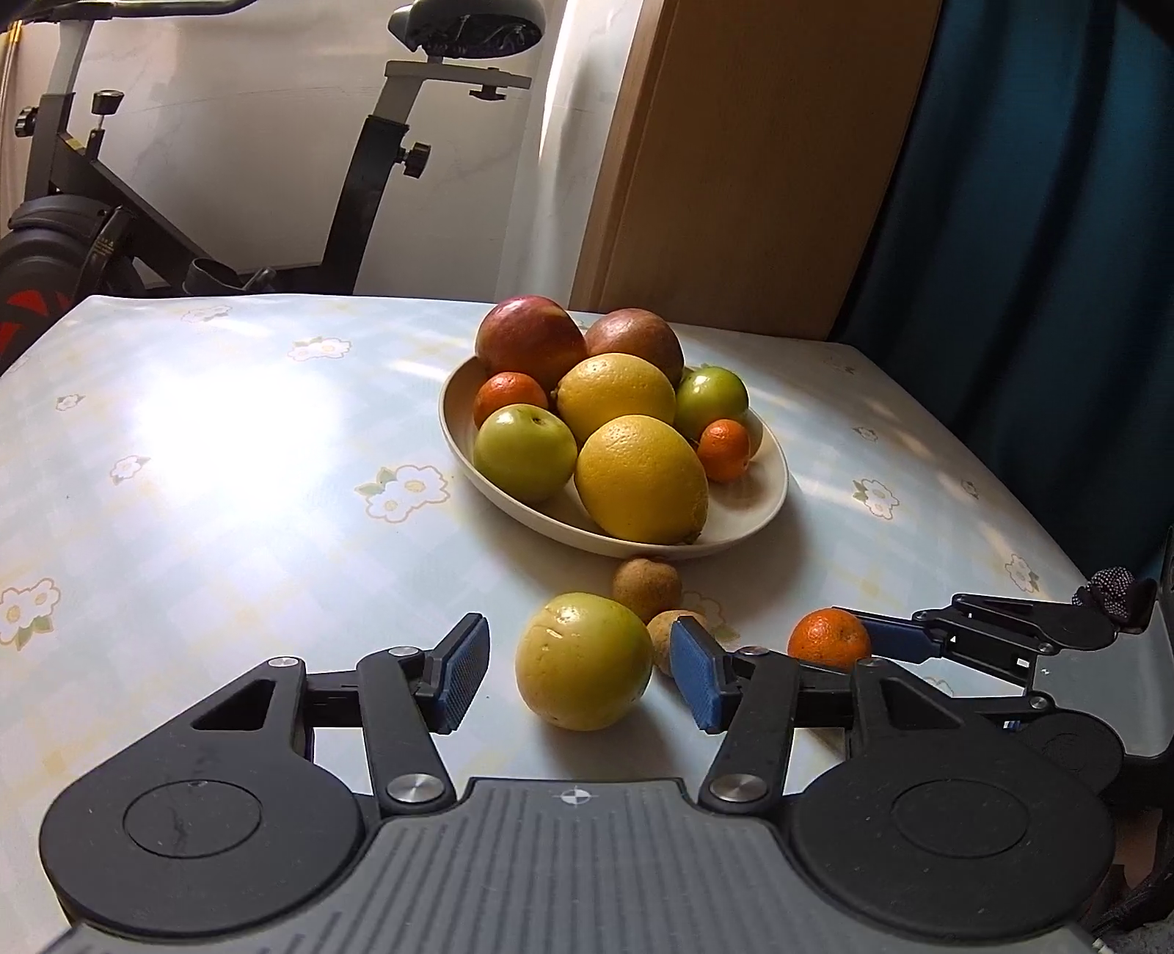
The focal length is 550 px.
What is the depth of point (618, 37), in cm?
44.5
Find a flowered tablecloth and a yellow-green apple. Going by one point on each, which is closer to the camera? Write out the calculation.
Flowered tablecloth: at (221, 478), depth ≈ 23.8 cm
Yellow-green apple: at (585, 662), depth ≈ 16.4 cm
Compare the depths: 16.4 < 23.8
Closer to the camera: yellow-green apple
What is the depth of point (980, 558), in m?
0.33
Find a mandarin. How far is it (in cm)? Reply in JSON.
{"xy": [828, 635], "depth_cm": 21.1}
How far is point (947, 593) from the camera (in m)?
0.29
